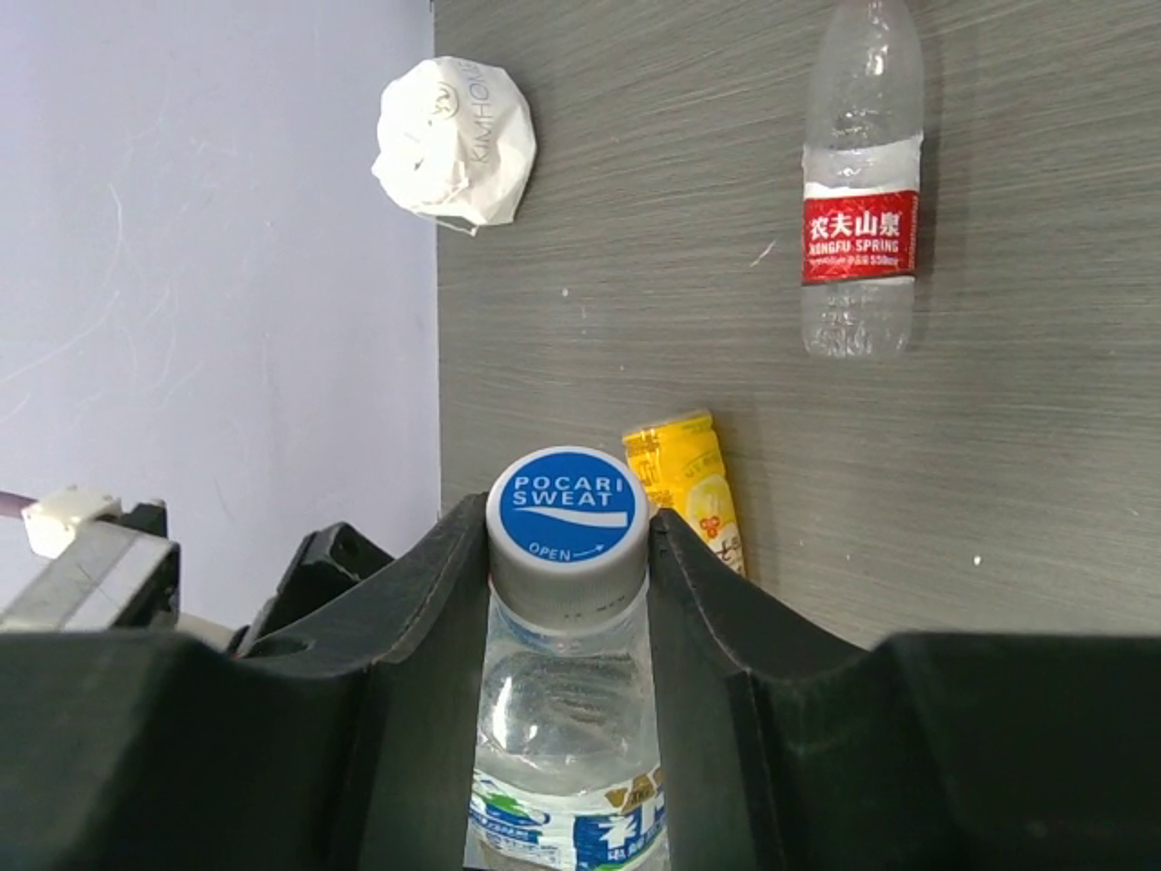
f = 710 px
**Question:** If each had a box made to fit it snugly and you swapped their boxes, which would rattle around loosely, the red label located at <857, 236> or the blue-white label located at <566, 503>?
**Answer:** the blue-white label

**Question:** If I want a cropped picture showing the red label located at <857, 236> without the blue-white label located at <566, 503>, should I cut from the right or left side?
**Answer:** left

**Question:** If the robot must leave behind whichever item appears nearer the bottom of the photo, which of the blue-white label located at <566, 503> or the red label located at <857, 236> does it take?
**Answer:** the red label

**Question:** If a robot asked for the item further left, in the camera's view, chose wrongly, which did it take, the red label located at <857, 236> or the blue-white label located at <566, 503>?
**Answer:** the red label

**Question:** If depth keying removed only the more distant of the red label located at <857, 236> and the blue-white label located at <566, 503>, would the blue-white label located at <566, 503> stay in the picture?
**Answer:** yes

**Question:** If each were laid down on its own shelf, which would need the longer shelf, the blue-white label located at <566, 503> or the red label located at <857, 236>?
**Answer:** the red label

